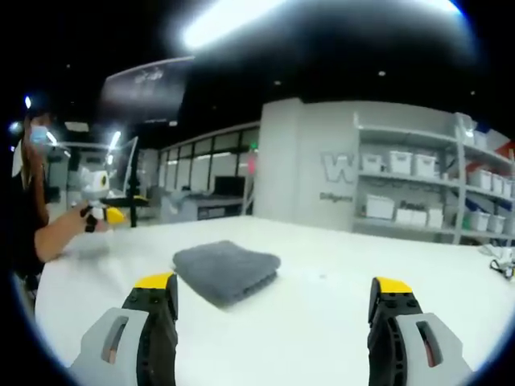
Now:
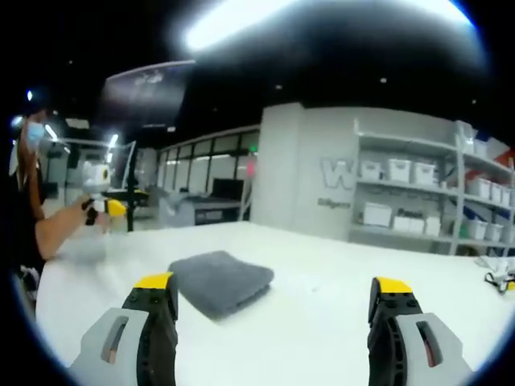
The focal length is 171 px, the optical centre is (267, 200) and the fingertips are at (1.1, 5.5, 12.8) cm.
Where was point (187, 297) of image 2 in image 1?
[193, 286]
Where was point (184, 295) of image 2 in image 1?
[189, 284]
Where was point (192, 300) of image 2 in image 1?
[197, 289]
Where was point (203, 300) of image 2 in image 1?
[209, 288]
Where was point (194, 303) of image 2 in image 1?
[199, 292]
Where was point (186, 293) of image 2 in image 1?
[191, 283]
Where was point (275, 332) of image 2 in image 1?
[282, 321]
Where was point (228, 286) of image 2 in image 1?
[234, 274]
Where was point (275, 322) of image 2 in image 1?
[282, 310]
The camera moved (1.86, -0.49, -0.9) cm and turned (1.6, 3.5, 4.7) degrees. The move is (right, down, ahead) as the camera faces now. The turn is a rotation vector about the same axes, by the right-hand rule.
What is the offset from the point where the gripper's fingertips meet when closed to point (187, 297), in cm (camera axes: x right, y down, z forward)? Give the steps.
Match in image 1: (193, 286)
Lens distortion: too large to triangulate
Estimated depth ≈ 23.9 cm
Right of the camera ≈ -13.9 cm
Down from the camera ≈ 16.9 cm
Offset = (right, down, depth) - fingertips = (-13.9, 16.9, 23.9) - (1.1, 5.5, 12.8) = (-15.0, 11.4, 11.1) cm
Would closing now pinch that exact spot? no
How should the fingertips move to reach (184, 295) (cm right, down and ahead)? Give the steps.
Match in image 1: (189, 284)
Lens distortion: too large to triangulate
Estimated depth ≈ 24.2 cm
Right of the camera ≈ -14.7 cm
Down from the camera ≈ 16.9 cm
Offset = (right, down, depth) - fingertips = (-14.7, 16.9, 24.2) - (1.1, 5.5, 12.8) = (-15.8, 11.4, 11.4) cm
Would closing now pinch that exact spot? no
